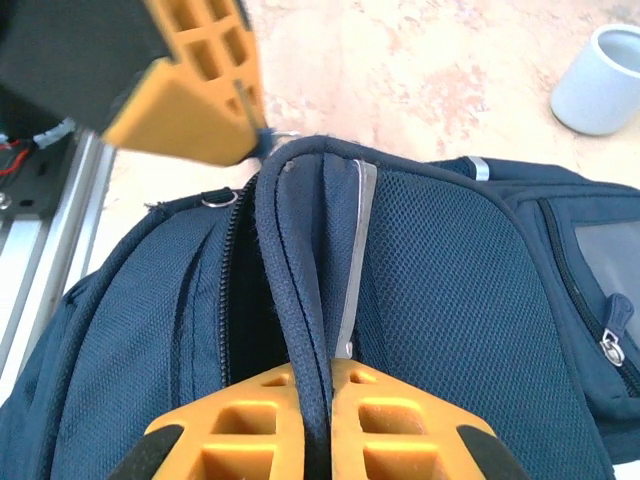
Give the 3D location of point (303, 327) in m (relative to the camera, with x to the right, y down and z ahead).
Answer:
(-0.004, 0.017, 0.077)

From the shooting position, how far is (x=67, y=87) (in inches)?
3.35

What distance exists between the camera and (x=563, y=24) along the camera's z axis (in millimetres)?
491

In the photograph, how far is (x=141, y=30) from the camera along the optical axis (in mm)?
88

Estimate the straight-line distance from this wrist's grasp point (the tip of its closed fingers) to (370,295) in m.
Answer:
0.03

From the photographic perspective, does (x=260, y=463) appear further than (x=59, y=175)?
No

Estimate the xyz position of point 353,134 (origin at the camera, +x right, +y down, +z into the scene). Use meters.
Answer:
(0.030, -0.100, 0.375)

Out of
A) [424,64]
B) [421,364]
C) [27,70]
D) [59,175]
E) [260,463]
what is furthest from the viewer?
[424,64]

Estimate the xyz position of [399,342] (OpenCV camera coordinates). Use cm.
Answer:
(2.3, 3.1, 11.5)

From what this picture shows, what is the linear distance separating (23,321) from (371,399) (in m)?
0.29

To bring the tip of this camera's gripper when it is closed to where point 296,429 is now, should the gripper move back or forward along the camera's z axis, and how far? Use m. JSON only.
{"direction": "back", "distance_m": 0.031}

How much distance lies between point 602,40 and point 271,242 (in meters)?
0.43

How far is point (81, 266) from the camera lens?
0.29m

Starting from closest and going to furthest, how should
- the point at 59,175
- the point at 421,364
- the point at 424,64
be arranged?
1. the point at 421,364
2. the point at 59,175
3. the point at 424,64

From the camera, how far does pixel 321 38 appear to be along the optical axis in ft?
1.47

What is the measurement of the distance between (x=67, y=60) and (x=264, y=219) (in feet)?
0.17

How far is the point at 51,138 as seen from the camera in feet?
1.09

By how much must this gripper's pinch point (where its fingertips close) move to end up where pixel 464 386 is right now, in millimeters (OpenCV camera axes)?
(42, 9, 25)

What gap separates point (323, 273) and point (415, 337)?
3.4 cm

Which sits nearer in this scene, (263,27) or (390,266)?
(390,266)

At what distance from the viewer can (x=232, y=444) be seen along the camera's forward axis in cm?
5.8

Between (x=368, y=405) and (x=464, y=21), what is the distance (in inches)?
21.20

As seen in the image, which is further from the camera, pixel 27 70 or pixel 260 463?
pixel 27 70

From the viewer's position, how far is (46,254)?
292 millimetres

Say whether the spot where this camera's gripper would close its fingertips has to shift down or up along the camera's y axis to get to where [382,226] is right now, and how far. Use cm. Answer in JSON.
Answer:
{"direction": "up", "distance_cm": 4.0}

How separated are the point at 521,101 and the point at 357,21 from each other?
8.38 inches

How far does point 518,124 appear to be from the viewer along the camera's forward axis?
1.296 feet
